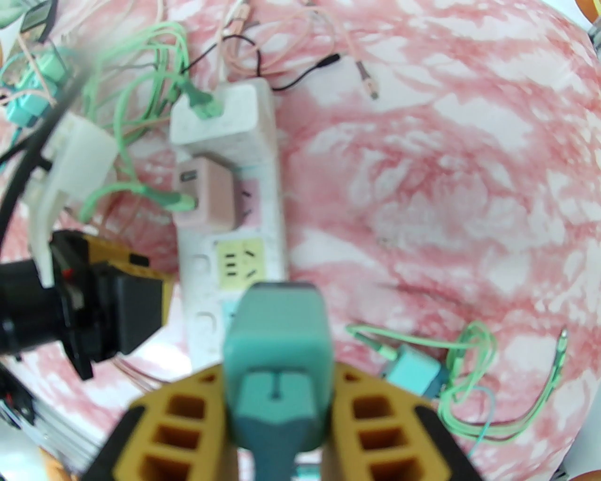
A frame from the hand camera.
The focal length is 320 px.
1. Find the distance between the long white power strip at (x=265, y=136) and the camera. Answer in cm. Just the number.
18.6
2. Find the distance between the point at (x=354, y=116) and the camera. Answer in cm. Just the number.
24.4
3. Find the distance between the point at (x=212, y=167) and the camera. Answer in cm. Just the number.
18.3
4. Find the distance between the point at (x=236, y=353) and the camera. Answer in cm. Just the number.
6.4
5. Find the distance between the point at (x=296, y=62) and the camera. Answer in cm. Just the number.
25.7
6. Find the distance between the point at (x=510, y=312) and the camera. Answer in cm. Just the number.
20.6
